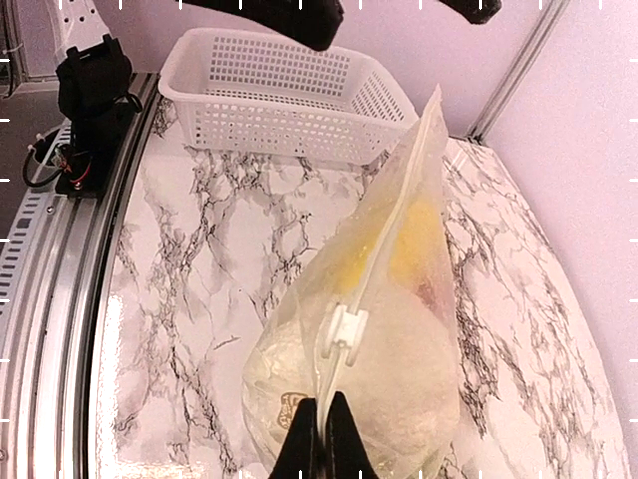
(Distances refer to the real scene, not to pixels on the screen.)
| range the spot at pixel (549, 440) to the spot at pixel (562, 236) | 15.3in |
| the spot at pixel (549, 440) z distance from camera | 12.2in |
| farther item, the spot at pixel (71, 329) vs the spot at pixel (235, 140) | the spot at pixel (235, 140) |
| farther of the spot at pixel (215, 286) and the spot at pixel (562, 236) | the spot at pixel (562, 236) |
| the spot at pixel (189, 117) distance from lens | 15.2in |
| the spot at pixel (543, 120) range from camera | 22.7in |
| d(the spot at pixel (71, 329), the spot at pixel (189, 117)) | 10.8in |
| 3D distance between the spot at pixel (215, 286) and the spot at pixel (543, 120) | 27.4in |
